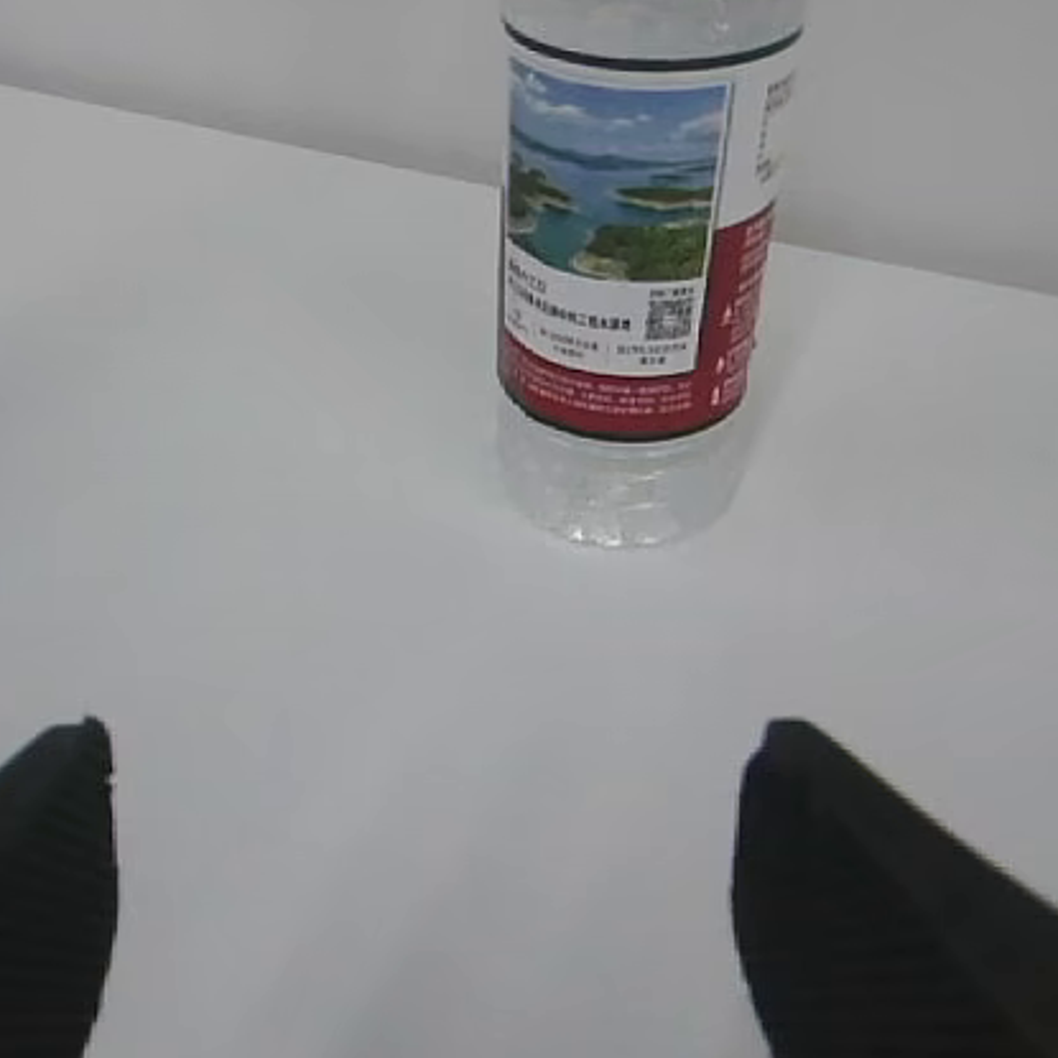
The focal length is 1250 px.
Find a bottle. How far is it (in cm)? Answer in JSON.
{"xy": [653, 67], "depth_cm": 24.3}
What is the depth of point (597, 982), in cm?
22.6
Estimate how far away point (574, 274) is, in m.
0.27
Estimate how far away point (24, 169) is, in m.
0.51
